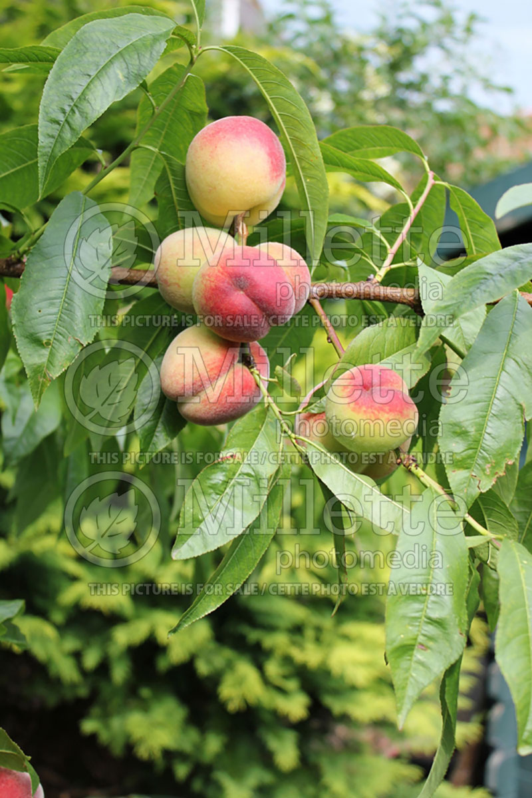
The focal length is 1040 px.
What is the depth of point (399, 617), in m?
0.481
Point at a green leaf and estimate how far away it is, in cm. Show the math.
Pixel: (426, 600)
Opposite edges: (400, 726), (439, 494)
Apparent size = √((439 - 400)² + (726 - 494)²) = 235 px
Real size ≈ 10.9 cm
Distance = focal length × real size / apparent size = 1040 × 10.9 / 235 = 48.2 cm
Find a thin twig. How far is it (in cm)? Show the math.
Pixel: (404, 231)
Opposite edges: (376, 281), (433, 172)
Apparent size = √((433 - 376)² + (281 - 172)²) = 123 px
Real size ≈ 7.4 cm
Distance = focal length × real size / apparent size = 1040 × 7.4 / 123 = 62.6 cm
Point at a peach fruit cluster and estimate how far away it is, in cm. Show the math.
Pixel: (227, 272)
Opposite edges: (212, 423), (243, 116)
Apparent size = √((243 - 212)² + (423 - 116)²) = 309 px
Real size ≈ 17.6 cm
Distance = focal length × real size / apparent size = 1040 × 17.6 / 309 = 59.2 cm
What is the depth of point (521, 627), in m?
0.482
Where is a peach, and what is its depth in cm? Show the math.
Pixel: (235, 171)
Opposite edges: (228, 225), (243, 116)
Apparent size = √((243 - 228)² + (225 - 116)²) = 110 px
Real size ≈ 6.3 cm
Distance = focal length × real size / apparent size = 1040 × 6.3 / 110 = 59.6 cm
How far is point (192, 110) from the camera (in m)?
0.641
